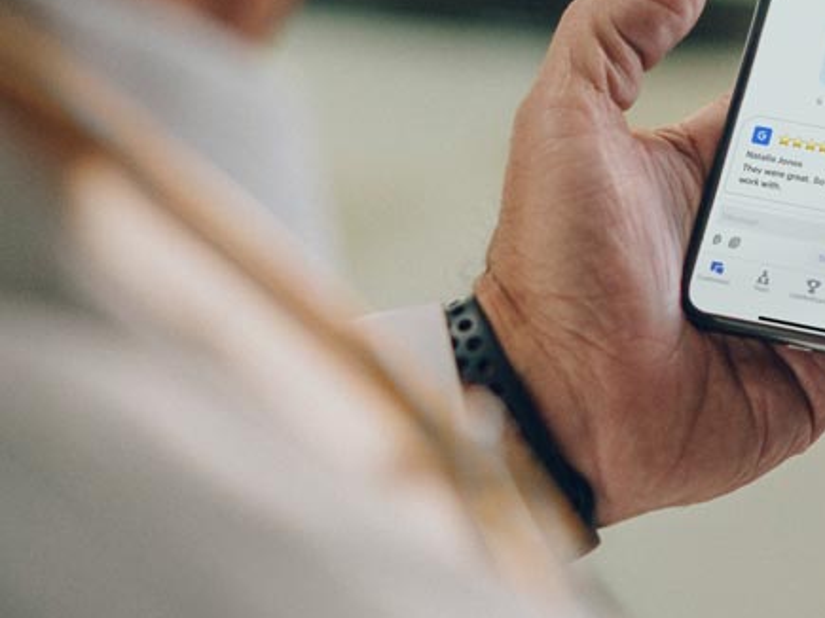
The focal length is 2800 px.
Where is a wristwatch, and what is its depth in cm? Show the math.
Pixel: (514, 399)
Edge pixels: (450, 304), (596, 526)
Apparent span = sqrt((596 - 450)**2 + (526 - 304)**2) = 266 px
Actual span ~ 7.0 cm
Distance from the camera = focal length * actual span / apparent span = 2800 * 7.0 / 266 = 73.7 cm
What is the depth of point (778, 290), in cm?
74.3
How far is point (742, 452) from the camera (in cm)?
74.7
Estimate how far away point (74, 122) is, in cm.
44.5
